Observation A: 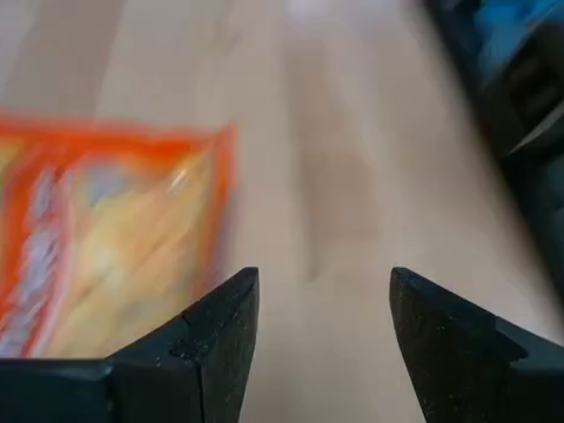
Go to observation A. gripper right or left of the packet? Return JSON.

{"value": "right"}

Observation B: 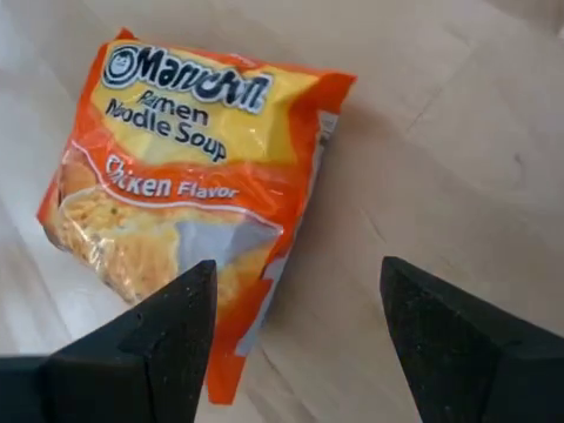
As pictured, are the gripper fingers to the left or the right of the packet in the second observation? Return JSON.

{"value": "right"}

